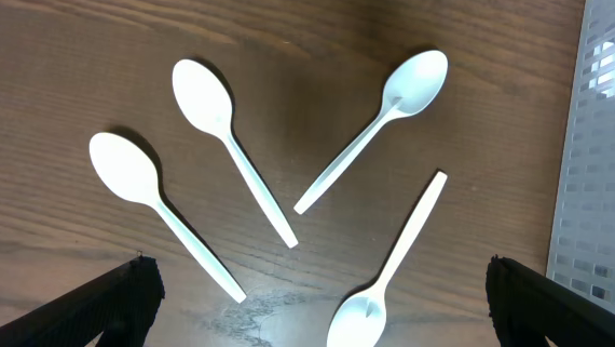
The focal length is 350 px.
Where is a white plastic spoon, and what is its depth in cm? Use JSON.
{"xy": [203, 98], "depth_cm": 27.4}
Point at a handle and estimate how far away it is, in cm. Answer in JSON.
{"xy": [203, 255], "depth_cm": 27.1}
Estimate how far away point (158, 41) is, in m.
0.291
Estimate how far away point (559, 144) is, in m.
0.285
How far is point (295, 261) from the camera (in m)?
0.273
